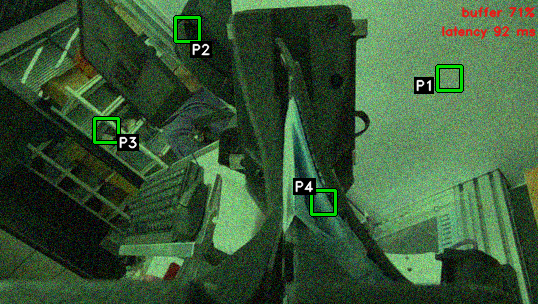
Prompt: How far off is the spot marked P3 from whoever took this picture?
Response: 4317 mm.

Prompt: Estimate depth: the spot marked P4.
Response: 119 mm.

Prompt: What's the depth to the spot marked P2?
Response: 291 mm.

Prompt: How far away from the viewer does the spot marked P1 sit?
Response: 602 mm.

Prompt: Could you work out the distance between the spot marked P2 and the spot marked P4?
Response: 216 mm.

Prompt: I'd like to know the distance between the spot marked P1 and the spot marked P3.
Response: 4229 mm.

